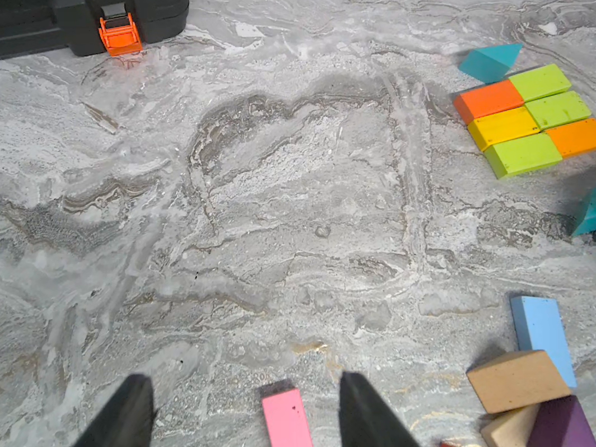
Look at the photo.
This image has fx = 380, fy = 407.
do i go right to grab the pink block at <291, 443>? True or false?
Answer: True
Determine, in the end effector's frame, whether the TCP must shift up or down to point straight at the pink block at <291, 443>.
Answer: Down
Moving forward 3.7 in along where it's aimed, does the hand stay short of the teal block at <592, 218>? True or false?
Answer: True
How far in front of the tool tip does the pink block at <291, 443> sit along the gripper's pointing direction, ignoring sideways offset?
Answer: 9.5 cm
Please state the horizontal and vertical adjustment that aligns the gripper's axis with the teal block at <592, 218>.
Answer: 30.4 cm right, 8.7 cm down
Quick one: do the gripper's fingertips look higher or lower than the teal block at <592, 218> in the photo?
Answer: Lower
